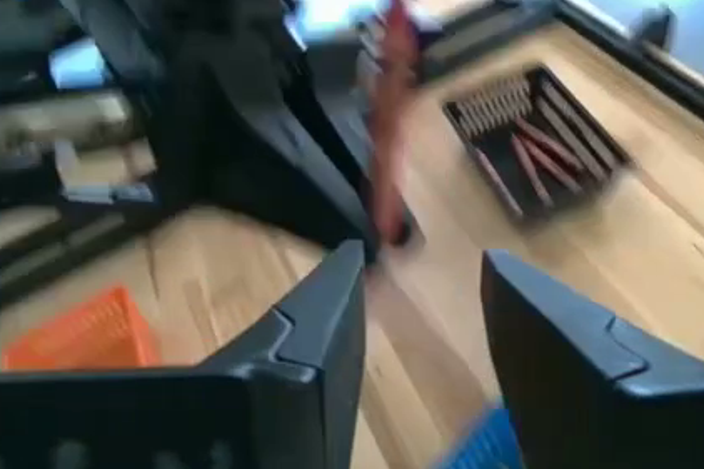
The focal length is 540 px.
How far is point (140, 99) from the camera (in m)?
0.163
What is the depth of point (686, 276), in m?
0.426
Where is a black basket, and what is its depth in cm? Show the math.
Pixel: (559, 134)
Edges: (482, 175), (580, 106)
Apparent span = sqrt((580 - 482)^2 + (175 - 106)^2) = 120 px
True span ≈ 10.9 cm
Distance = focal length * true span / apparent span = 540 * 10.9 / 120 = 49.0 cm
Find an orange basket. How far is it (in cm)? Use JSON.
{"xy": [99, 336], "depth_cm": 47.9}
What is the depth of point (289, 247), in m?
0.522
